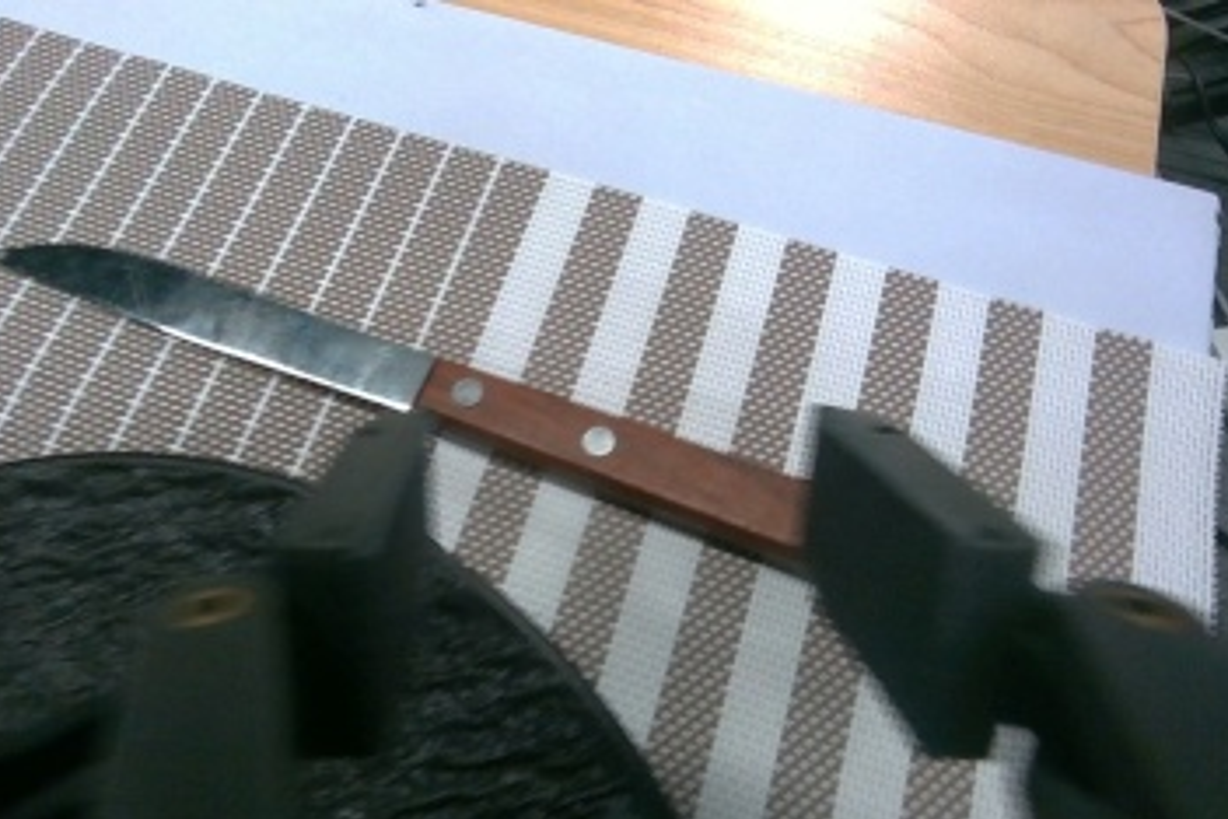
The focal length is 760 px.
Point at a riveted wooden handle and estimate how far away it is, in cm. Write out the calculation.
Position in the image: (701, 488)
Edges: (603, 492), (631, 420)
Apparent span = √((631 − 603)² + (492 − 420)²) = 77 px
Actual span ≈ 1.5 cm
Distance = focal length × actual span ÷ apparent span = 760 × 1.5 ÷ 77 = 14.8 cm
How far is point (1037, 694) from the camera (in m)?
0.066
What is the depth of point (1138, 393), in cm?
15.7
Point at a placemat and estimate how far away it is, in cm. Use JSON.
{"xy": [694, 323], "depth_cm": 16.3}
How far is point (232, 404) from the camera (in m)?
0.158
